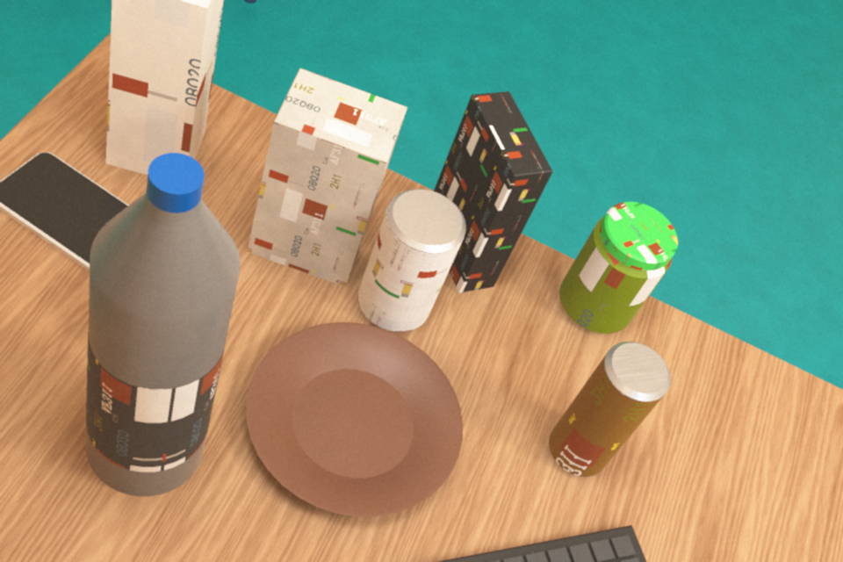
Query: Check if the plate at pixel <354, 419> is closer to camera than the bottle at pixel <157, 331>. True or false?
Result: False.
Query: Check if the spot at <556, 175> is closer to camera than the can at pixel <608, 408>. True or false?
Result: False.
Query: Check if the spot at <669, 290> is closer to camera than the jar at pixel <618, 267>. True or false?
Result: False.
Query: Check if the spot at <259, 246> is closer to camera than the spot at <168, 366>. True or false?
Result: False.
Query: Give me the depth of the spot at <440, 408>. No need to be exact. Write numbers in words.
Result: Ninety centimetres.
